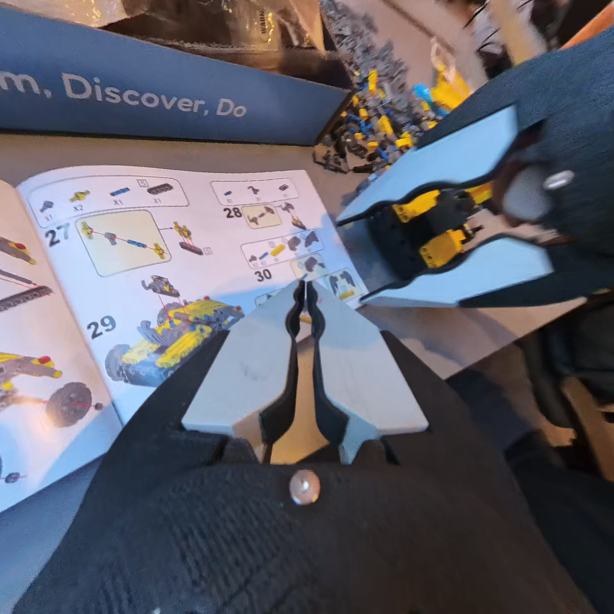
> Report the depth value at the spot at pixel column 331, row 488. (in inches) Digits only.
2.0
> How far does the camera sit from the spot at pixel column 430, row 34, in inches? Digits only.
20.0
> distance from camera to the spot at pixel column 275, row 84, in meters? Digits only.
0.159
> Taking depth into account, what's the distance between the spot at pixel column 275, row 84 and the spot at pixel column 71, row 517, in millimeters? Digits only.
238
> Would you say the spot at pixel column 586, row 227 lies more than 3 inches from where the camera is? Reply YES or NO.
YES
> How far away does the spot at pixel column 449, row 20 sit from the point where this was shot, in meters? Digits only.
0.609
